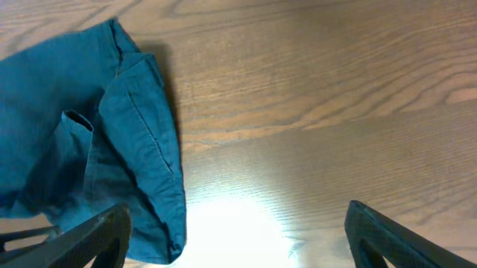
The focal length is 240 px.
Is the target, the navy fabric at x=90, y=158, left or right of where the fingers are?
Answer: The side of the gripper that the navy fabric at x=90, y=158 is on is the left.
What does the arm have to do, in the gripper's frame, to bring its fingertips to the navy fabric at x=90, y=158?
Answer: In the gripper frame, the offset from the fingertips to the navy fabric at x=90, y=158 is 21.8 cm to the left, 11.2 cm down and 23.5 cm forward.
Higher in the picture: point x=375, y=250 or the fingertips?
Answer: The fingertips are higher in the picture.
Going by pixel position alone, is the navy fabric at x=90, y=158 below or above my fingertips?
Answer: The navy fabric at x=90, y=158 appears above the fingertips in the picture.
